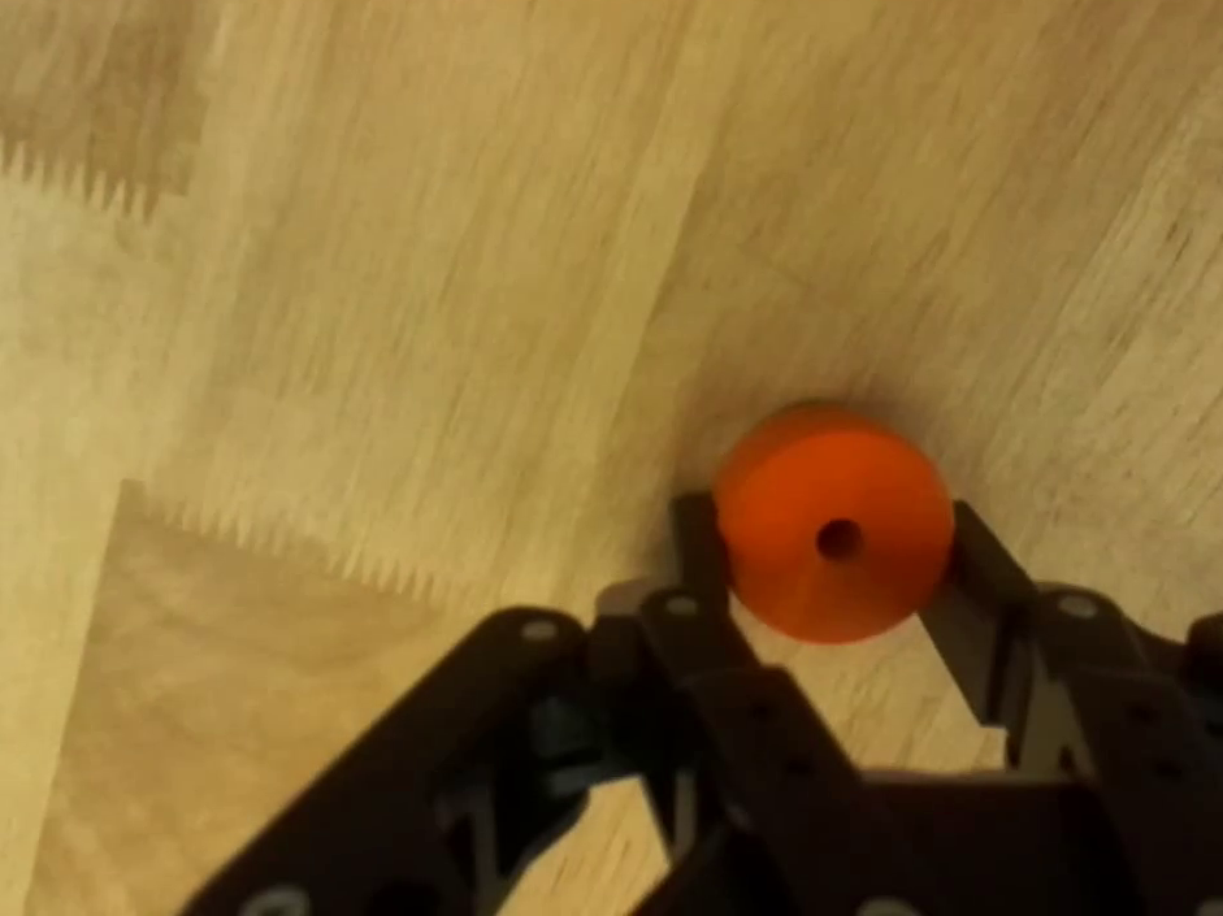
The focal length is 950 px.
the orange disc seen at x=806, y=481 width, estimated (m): 0.04
